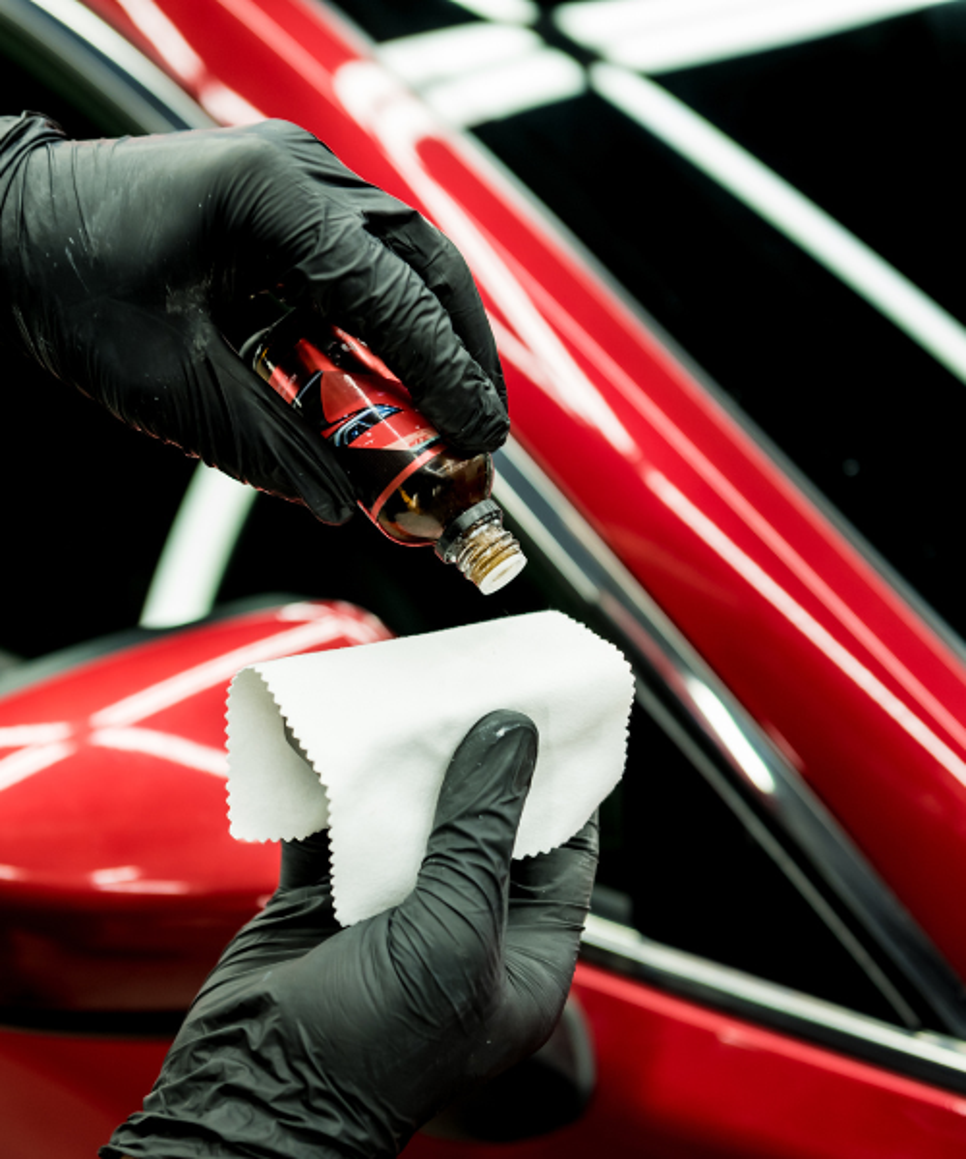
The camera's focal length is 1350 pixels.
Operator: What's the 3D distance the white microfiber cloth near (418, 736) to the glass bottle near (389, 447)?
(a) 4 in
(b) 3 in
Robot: b
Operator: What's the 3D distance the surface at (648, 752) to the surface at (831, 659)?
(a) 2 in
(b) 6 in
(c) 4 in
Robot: a
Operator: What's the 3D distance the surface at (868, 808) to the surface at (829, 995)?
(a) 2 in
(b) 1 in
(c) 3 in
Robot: a
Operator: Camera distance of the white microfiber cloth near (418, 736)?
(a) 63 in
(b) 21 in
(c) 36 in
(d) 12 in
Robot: d
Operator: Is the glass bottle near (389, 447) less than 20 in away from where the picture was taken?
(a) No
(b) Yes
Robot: b
